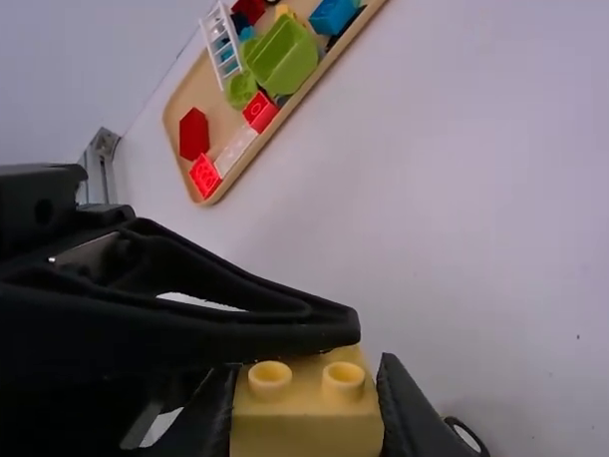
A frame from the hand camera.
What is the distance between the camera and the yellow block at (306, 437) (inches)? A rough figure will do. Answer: 3 in
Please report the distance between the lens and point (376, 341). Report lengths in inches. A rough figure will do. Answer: 10 in
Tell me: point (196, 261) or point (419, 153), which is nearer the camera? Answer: point (196, 261)
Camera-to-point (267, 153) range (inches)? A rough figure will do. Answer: 16 in
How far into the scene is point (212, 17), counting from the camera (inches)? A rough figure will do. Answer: 19 in
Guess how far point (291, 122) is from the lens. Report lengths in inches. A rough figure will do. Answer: 16 in
